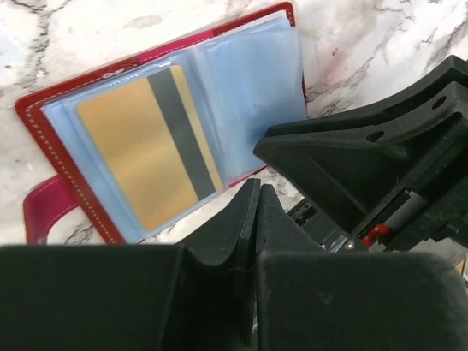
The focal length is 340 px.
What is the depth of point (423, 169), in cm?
15.3
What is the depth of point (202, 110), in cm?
19.2
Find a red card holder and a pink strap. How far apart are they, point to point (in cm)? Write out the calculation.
Red card holder: pixel (65, 192), depth ≈ 16.7 cm
Pink strap: pixel (45, 205), depth ≈ 16.2 cm
Difference in the image plane ≈ 0.8 cm
Depth difference = 16.7 − 16.2 = 0.5 cm
Total distance = √(difference in the image plane² + depth difference²) = √(0.8² + 0.5²) = 0.9 cm
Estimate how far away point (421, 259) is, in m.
0.032
